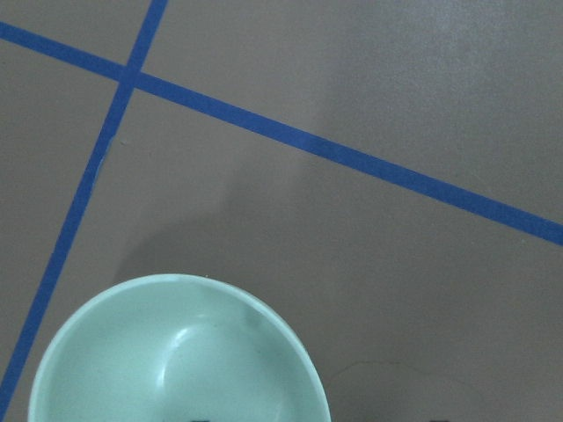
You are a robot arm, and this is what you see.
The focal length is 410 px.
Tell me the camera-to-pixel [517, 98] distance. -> 8 in
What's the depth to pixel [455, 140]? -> 8 in
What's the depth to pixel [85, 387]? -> 8 in
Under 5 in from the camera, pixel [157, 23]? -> no
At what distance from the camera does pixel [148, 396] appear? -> 9 in
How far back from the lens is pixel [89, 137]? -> 9 in
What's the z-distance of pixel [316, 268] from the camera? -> 9 in
